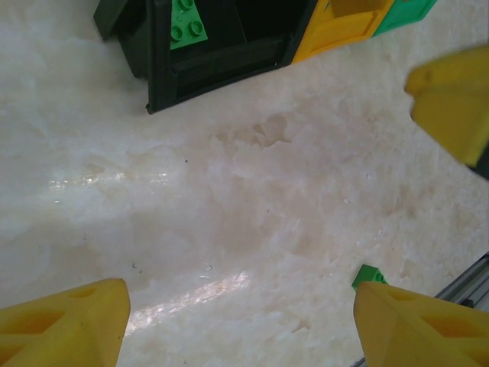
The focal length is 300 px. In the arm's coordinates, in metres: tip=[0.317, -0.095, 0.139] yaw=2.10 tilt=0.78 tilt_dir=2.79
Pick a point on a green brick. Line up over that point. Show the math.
Green brick: pixel (187, 26)
Where the gripper would land: (124, 239)
Error right in the picture ≈ 0.028 m
Error up in the picture ≈ 0.135 m
Picture right, in the arm's axes = (cos(yaw), sin(yaw)) = (cos(2.10), sin(2.10)) = (-0.505, 0.863)
Picture up, in the arm's axes = (-sin(yaw), cos(yaw)) = (-0.863, -0.505)
Move = error right * picture right + error up * picture up = 0.028 * (-0.505, 0.863) + 0.135 * (-0.863, -0.505) = (-0.131, -0.044) m
New position = tip + move = (0.317, -0.095) + (-0.131, -0.044) = (0.186, -0.139) m
Distance to move = sqrt((-0.131)^2 + (-0.044)^2) = 0.138 m
Lined up before the move (within 0.02 m)? 0.138 >= 0.02, so no
